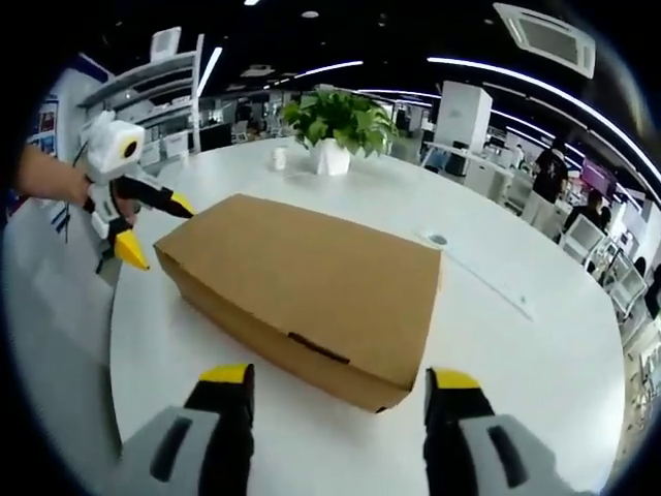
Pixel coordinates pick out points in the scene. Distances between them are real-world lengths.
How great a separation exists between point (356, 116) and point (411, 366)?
59.8 centimetres

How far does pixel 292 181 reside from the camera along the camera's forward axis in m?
0.612

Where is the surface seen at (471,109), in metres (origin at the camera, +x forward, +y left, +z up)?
(3.355, -3.054, 3.648)

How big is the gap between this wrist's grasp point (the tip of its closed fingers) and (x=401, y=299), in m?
0.055

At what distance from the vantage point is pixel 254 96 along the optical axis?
4.591m

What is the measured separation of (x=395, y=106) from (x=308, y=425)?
6.955m

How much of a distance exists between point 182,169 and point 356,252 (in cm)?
111.4

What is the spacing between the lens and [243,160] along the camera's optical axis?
0.848 meters

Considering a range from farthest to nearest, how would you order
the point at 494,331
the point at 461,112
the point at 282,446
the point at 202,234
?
1. the point at 461,112
2. the point at 494,331
3. the point at 202,234
4. the point at 282,446

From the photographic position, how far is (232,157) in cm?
92.5

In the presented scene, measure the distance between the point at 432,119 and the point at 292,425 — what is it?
635.8 centimetres

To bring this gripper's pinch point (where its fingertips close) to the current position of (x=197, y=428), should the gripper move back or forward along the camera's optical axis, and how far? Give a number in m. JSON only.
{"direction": "back", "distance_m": 0.084}

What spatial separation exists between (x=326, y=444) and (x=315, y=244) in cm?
18.5

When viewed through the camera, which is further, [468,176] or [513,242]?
[468,176]

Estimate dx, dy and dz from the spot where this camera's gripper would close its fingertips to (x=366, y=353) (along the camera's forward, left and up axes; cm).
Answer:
(-0.8, -0.4, 0.4)

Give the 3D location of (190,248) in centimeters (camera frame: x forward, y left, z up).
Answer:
(18.5, 15.3, 1.8)

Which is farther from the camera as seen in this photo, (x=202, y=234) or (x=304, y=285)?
(x=202, y=234)

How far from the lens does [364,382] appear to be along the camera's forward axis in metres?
0.122

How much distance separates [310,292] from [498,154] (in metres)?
5.505

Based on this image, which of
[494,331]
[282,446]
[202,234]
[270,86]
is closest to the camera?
[282,446]

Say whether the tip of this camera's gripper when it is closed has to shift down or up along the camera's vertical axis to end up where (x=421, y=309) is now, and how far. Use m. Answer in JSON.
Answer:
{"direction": "up", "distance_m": 0.023}

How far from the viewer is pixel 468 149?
3.887 meters

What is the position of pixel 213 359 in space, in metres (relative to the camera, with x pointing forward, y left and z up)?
(0.189, 0.135, -0.099)

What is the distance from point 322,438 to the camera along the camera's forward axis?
0.473 feet

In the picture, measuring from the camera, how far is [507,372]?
189mm

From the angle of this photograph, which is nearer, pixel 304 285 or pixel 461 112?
pixel 304 285

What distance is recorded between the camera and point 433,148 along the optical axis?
10.417 ft
